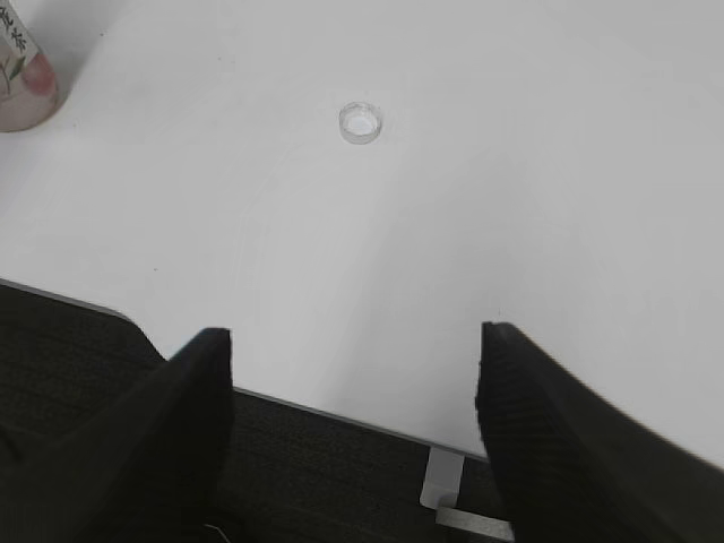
Q1. Left or right of the claw is the bottle?
A1. left

Q2. How far ahead of your fingertips is the bottle, counting only the way the gripper faces? Roughly is fine. Don't use digits.
A2. thirty centimetres

Q3. How much do I need to move up or down, in my own frame, to center the gripper on the bottle? Roughly is fine. Don't use digits.
A3. two centimetres up

